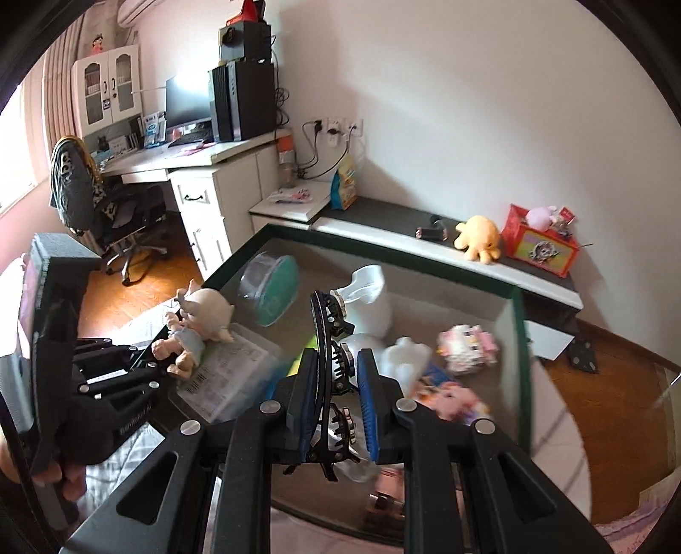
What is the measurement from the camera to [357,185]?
46.42 inches

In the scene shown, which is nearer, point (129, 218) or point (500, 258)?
point (500, 258)

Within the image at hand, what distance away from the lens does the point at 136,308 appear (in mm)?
1186

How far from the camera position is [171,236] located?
1.705 meters

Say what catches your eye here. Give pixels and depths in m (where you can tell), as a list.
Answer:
- office chair [94,200]
- black hair clip [330,337]
- yellow plush [477,239]: 0.827 m
- box [522,341]: 0.173 m

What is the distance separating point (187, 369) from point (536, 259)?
3.750 feet

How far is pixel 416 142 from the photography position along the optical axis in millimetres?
939

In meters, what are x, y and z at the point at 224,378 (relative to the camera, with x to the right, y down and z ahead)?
(-0.078, 0.061, 0.166)

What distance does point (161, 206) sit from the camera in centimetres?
133.6

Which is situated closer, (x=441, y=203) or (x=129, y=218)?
(x=441, y=203)

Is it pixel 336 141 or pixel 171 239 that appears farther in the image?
pixel 171 239

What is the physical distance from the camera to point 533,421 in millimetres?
119

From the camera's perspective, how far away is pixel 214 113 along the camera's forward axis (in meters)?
0.809

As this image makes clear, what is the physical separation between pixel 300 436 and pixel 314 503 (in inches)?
4.50

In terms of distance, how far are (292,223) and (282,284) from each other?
2.657ft

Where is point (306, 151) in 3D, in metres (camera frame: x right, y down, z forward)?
(-0.140, -0.672, 1.130)

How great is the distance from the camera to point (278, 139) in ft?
3.401

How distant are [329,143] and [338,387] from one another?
47.18 inches
